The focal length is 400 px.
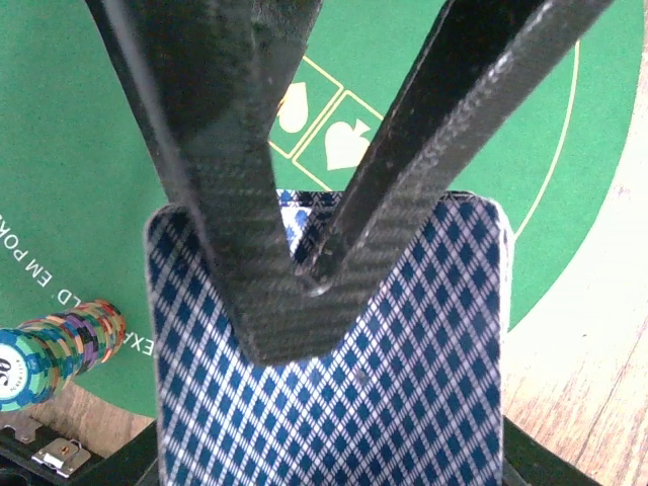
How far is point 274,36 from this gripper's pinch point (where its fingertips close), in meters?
0.099

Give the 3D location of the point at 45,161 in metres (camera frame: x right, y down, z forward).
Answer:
(-0.191, -0.057, 0.264)

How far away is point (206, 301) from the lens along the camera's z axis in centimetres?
5.5

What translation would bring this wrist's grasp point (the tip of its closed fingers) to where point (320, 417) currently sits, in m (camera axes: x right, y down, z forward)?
(-0.002, -0.009, -0.035)

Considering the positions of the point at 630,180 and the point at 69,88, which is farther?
the point at 69,88

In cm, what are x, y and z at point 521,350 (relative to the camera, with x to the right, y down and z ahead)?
(12.3, 6.6, 24.9)

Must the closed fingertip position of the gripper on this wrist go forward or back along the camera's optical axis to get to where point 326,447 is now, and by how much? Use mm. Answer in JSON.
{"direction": "back", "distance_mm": 35}

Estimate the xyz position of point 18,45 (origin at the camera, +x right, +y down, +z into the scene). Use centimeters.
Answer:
(-20.5, -13.3, 26.0)

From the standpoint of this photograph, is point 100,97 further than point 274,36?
Yes

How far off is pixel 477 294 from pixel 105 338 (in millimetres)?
253

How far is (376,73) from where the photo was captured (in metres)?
0.242

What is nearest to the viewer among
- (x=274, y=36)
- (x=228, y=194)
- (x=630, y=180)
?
(x=228, y=194)

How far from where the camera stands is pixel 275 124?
249 millimetres

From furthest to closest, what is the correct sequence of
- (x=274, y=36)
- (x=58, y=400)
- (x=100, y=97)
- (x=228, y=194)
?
1. (x=58, y=400)
2. (x=100, y=97)
3. (x=274, y=36)
4. (x=228, y=194)

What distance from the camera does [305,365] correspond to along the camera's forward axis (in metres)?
0.061

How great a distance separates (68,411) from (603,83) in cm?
41.0

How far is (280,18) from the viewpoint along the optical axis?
114 millimetres

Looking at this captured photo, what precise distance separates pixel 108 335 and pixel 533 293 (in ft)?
0.872

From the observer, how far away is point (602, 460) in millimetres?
250

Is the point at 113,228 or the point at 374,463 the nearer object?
the point at 374,463

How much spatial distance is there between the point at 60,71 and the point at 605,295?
1.241 ft

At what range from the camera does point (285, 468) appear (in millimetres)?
60

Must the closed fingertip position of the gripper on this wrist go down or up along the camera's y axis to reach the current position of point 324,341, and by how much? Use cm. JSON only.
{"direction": "up", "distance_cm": 2.0}

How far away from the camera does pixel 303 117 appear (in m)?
0.247

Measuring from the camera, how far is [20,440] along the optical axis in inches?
10.20

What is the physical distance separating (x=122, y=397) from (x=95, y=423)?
0.031m

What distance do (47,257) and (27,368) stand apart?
0.110 m
